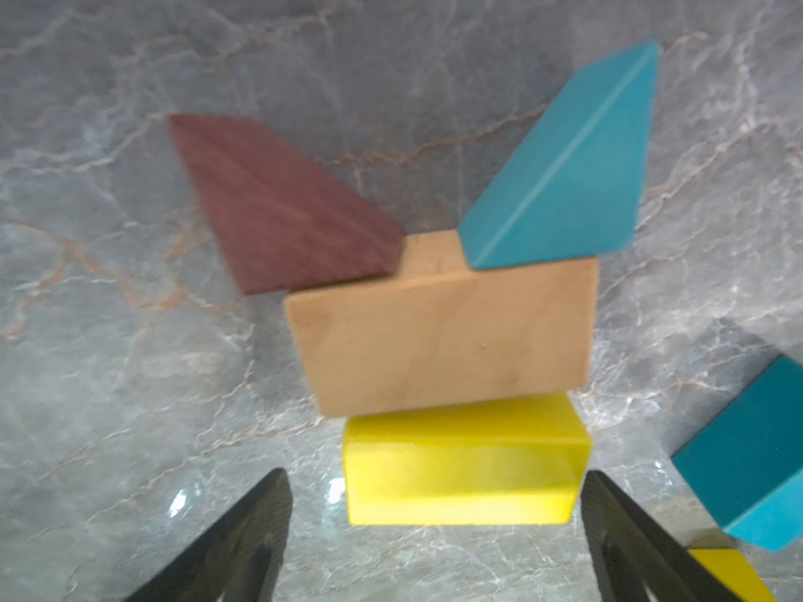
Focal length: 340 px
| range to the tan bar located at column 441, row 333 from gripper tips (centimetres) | 5.5 |
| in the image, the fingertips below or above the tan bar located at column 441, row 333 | below |
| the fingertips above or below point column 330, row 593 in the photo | above |
